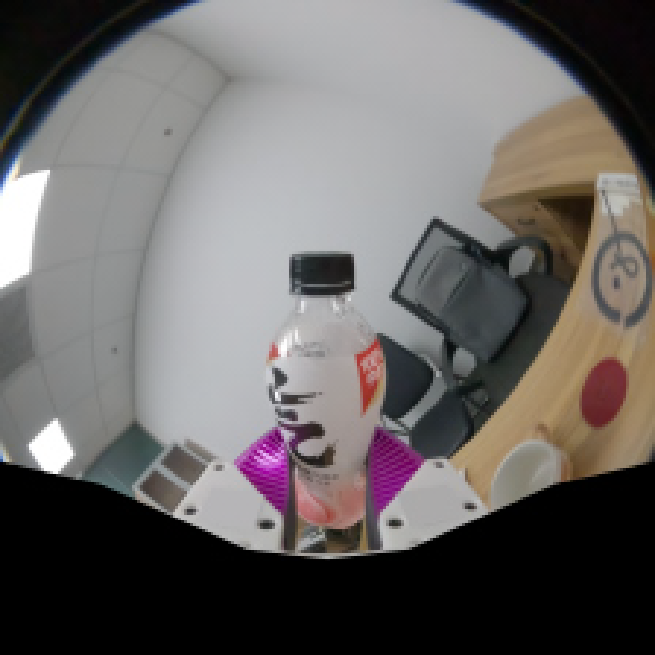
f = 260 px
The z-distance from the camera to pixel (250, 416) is 186 centimeters.
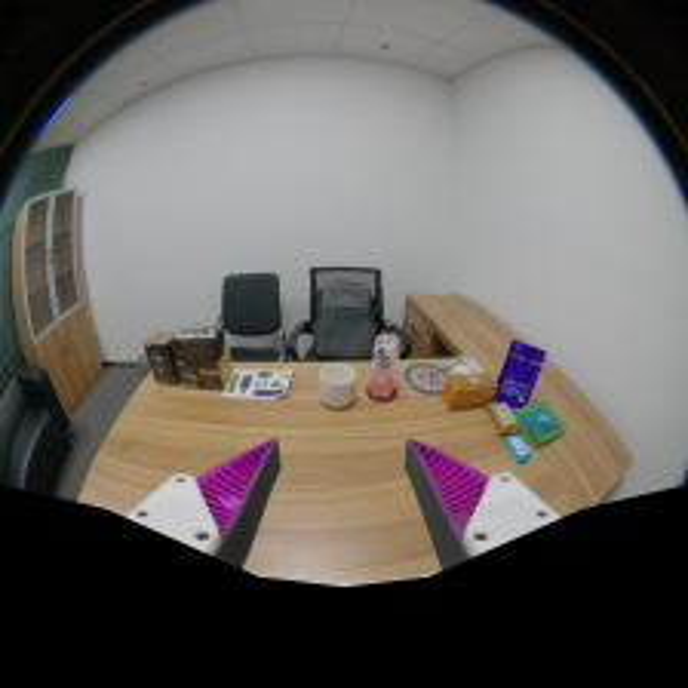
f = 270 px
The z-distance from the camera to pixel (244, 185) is 147 centimeters.
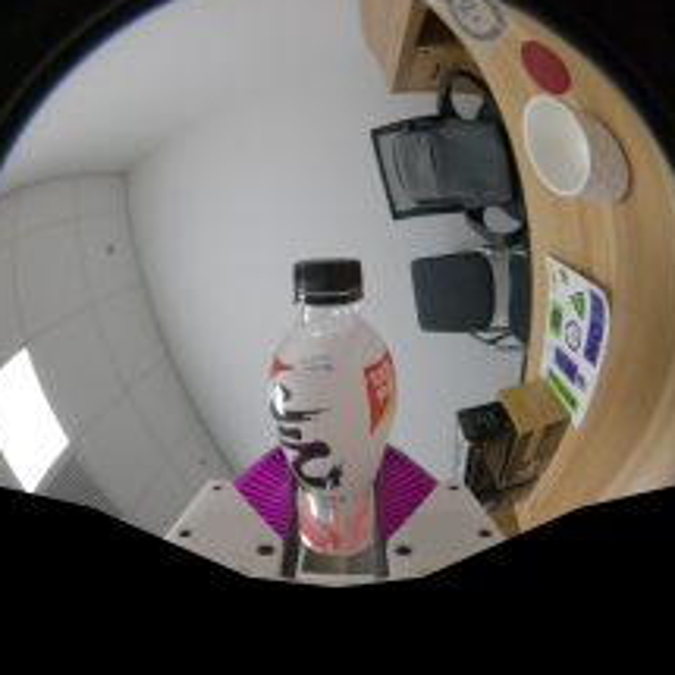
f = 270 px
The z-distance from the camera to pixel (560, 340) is 29 centimeters.
